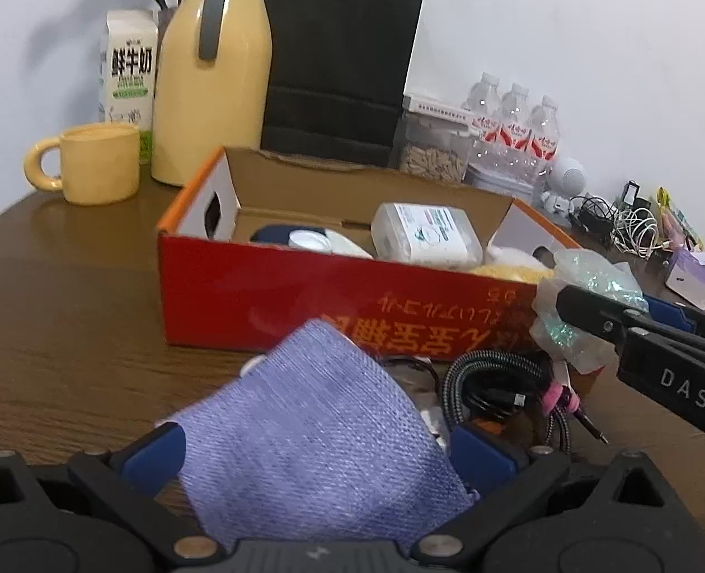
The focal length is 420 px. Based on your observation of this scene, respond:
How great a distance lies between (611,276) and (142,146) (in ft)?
1.92

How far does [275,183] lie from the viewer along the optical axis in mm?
408

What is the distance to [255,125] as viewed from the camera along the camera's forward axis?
18.95 inches

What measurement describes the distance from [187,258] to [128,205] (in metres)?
0.27

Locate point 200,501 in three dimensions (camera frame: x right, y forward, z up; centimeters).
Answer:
(-6.1, 14.4, -8.6)

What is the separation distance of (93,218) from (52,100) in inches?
19.15

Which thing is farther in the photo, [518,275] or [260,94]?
[260,94]

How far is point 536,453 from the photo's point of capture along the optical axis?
0.312ft

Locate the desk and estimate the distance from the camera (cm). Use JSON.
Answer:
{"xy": [14, 329], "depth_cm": 20.2}

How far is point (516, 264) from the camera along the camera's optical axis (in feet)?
1.08

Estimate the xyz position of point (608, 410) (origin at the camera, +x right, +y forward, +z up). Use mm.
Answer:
(195, 261, -87)

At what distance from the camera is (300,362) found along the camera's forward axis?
0.19 metres

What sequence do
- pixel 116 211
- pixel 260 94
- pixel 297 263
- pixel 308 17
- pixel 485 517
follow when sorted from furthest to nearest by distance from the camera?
pixel 308 17
pixel 260 94
pixel 116 211
pixel 297 263
pixel 485 517

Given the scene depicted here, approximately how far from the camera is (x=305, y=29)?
51.8 centimetres

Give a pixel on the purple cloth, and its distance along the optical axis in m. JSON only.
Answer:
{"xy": [316, 447], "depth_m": 0.155}

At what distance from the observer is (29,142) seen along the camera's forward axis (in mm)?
618

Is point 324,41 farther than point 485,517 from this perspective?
Yes

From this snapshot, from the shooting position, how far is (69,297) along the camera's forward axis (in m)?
0.24

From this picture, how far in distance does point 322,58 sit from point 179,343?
482 mm
